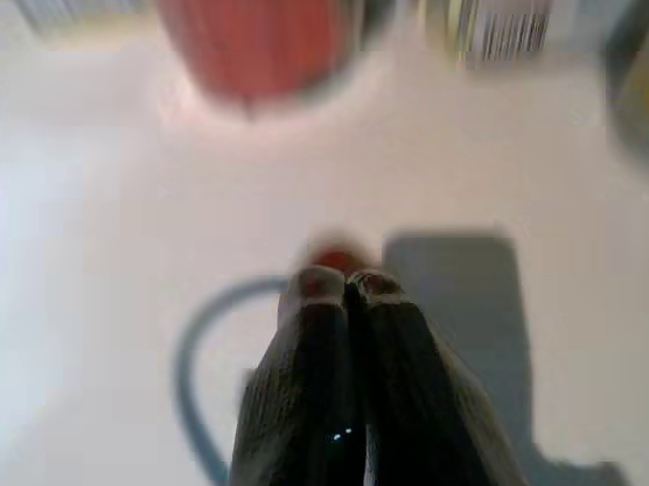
Find the distance between the surface at <358, 234> and the camera.
1) 12.6cm 2) 20.0cm 3) 31.8cm
2)
distance from camera to the surface at <222, 19>?
1) 19.9cm 2) 12.7cm 3) 31.2cm 4) 8.1cm
1)
Depth reading at the surface at <216, 324>?
1) 11.4cm 2) 17.9cm
2)
I'd like to know which is nearer the camera: the surface at <465, 406> or the surface at <646, 147>.
1) the surface at <465, 406> 2) the surface at <646, 147>
1)
Say whether the surface at <480, 243> is located less than 10cm from the camera that shot this.
1) Yes 2) No
2)
Is the surface at <548, 46> out past 10cm from the camera?
1) No 2) Yes
2)
